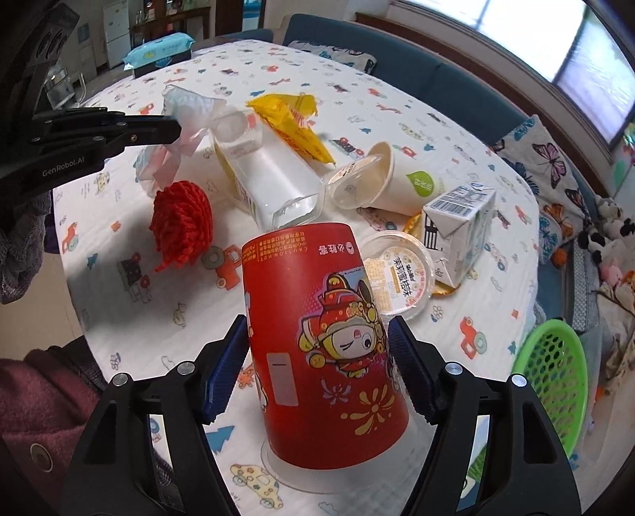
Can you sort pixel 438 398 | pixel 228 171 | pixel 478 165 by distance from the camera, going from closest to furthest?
pixel 438 398, pixel 228 171, pixel 478 165

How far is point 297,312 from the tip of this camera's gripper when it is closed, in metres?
0.044

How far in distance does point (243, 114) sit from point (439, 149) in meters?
0.316

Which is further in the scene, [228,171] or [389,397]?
[228,171]

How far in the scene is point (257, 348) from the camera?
0.310ft

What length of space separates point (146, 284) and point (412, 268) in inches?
8.53

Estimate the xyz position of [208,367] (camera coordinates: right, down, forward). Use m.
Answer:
(-0.039, 0.039, 0.073)

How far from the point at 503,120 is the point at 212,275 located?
1.280m

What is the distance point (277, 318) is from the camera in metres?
0.091

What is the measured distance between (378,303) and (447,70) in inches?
50.37

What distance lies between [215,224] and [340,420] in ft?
0.620

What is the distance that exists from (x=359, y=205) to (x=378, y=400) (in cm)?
16.5

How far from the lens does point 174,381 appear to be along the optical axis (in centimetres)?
6.2

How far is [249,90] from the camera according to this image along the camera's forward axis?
0.349 m

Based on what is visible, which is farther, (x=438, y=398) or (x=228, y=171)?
(x=228, y=171)

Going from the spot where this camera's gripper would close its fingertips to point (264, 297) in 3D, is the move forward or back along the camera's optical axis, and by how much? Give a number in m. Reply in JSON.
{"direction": "back", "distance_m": 0.033}

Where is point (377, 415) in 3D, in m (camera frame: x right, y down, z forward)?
(0.023, 0.063, 0.080)

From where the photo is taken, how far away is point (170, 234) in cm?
14.8

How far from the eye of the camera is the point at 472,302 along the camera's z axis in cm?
21.2

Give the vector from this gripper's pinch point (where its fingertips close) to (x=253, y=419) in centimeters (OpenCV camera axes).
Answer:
(-4.7, 7.8, 0.9)

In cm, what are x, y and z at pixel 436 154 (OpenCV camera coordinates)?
(18.3, -16.0, 33.1)

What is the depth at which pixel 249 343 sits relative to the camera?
102 millimetres

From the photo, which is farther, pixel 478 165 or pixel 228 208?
pixel 478 165

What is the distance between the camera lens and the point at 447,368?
2.72 inches

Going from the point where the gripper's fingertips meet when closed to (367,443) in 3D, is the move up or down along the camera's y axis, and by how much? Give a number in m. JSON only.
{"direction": "down", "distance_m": 0.037}

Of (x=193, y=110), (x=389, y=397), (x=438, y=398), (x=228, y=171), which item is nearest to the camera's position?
(x=438, y=398)

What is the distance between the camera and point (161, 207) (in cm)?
15.2
